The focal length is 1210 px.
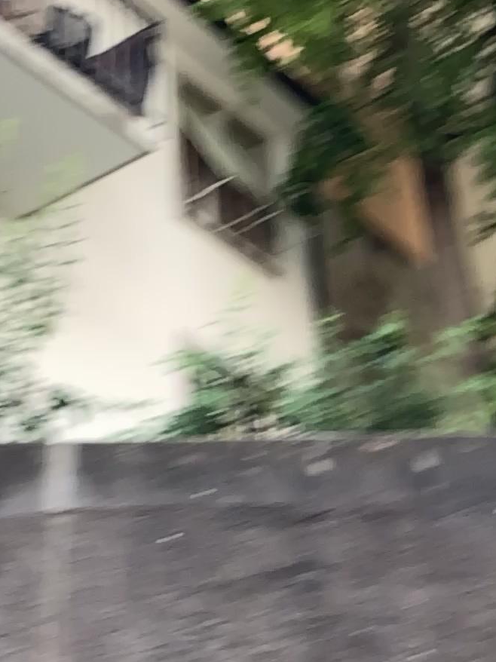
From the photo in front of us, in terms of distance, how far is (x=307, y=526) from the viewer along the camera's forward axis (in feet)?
7.54

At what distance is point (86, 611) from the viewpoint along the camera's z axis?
2174 mm

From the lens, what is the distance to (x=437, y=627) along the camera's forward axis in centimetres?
223

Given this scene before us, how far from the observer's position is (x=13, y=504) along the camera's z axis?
226 centimetres

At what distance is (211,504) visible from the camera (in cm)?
230

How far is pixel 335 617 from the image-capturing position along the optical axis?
87.4 inches
